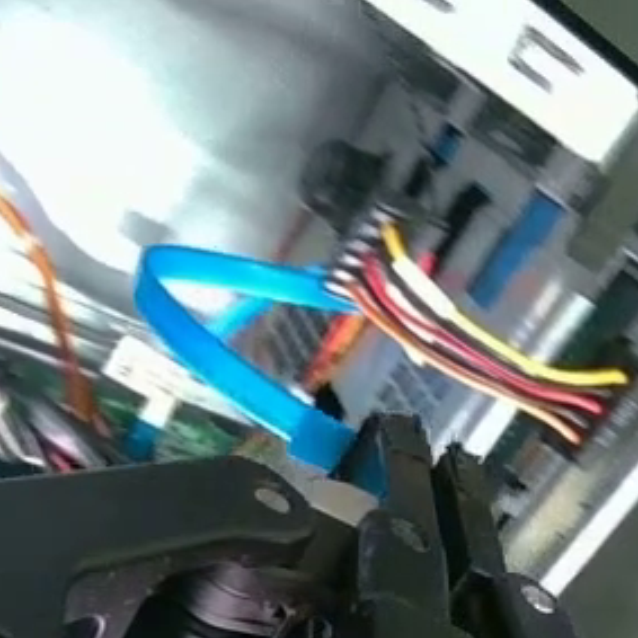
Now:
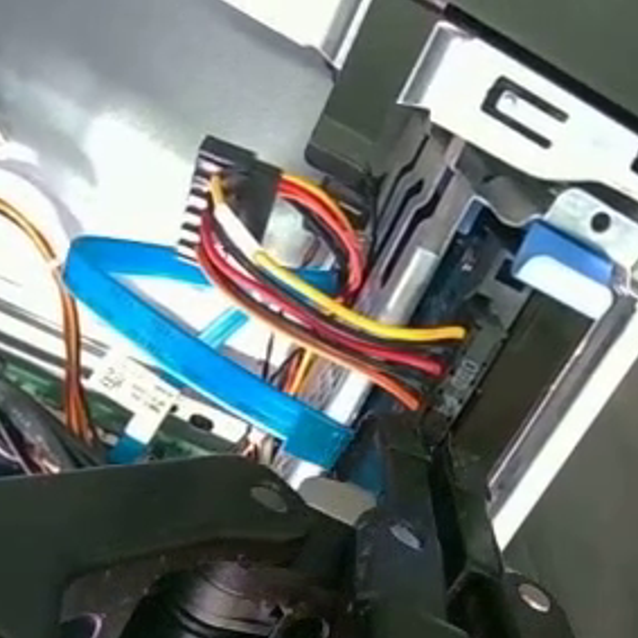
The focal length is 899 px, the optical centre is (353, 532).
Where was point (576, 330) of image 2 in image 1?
out of view
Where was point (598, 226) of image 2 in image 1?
out of view
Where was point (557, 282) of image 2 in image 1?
out of view
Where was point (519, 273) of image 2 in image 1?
out of view
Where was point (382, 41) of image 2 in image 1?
out of view
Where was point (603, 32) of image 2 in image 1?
out of view
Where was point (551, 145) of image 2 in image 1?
out of view
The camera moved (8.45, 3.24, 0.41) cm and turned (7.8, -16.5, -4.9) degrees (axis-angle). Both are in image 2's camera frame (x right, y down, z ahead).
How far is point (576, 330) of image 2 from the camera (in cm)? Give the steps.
In image 1: out of view, so can't triangulate
Depth by eye ≈ 16.0 cm
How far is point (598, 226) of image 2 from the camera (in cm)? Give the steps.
In image 1: out of view, so can't triangulate
Depth by eye ≈ 14.5 cm
